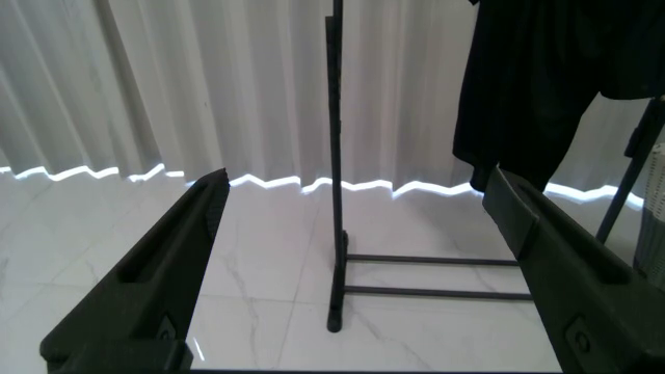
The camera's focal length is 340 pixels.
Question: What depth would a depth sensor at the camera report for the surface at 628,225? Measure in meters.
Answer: Approximately 1.24 metres.

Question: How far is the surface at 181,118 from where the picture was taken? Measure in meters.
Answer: Approximately 1.50 metres.

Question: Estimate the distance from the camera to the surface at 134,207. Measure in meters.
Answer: Approximately 1.38 metres.

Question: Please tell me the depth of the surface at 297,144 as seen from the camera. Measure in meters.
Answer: Approximately 1.51 metres.

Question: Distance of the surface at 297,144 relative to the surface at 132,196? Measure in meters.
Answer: Approximately 0.75 metres.

